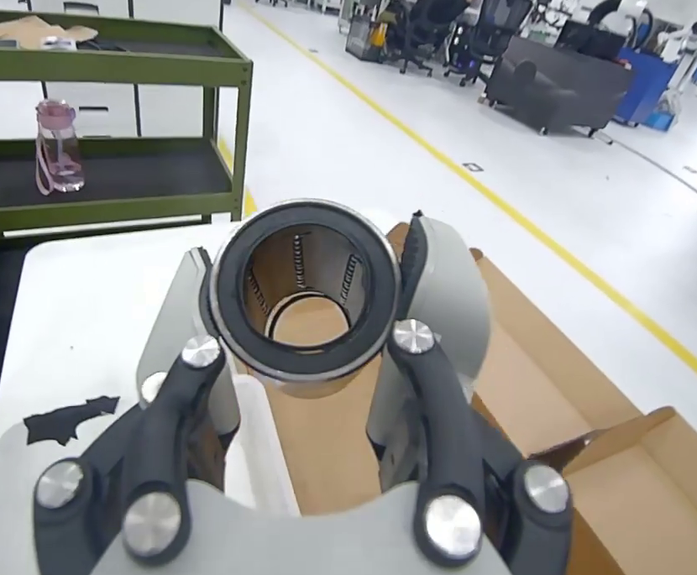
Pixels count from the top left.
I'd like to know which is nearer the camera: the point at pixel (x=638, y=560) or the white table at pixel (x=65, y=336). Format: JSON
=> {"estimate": "point at pixel (x=638, y=560)"}
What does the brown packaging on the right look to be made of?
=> It looks like cardboard.
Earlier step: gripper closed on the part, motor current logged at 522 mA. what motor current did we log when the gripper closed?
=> 522 mA
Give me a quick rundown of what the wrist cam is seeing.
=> The gripper is holding a hollow cylindrical part with a dark rim, over a white surface and some open cardboard packaging. Behind it there's a green-framed cart and a pale floor with a yellow line. Office chairs and other equipment sit further back.
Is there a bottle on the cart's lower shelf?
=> Yes, a pink one.
